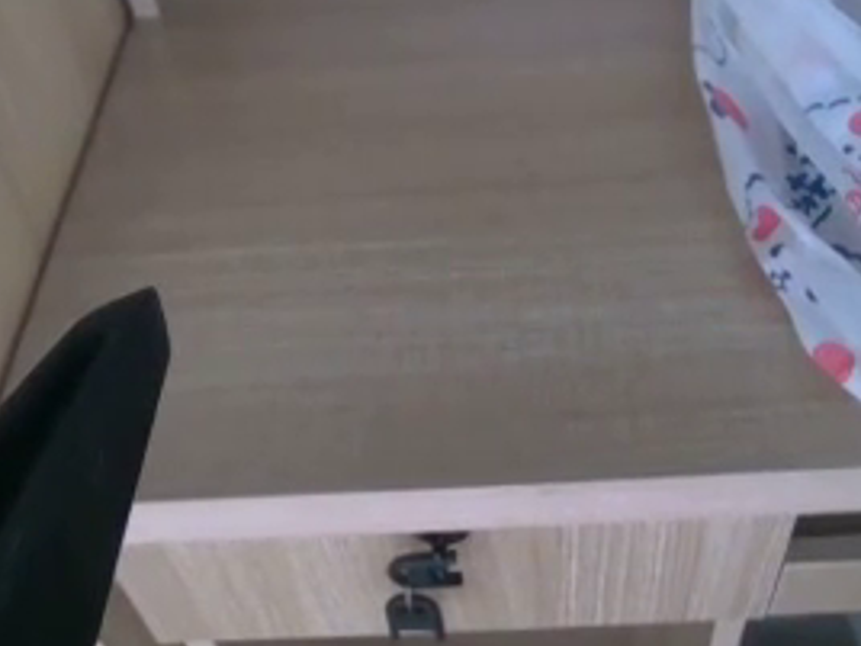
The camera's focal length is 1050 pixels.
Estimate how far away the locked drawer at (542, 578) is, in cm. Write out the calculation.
True size ≈ 27.8 cm
Opposite edges: (130, 595), (775, 569)
Size in the image = sqrt((775 - 130)^2 + (595 - 569)^2) = 646 px
Depth = focal length * true size / size in the image = 1050 * 27.8 / 646 = 45.2 cm
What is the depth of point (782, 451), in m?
0.374
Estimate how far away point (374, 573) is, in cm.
43.2
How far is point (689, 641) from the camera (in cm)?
62.2
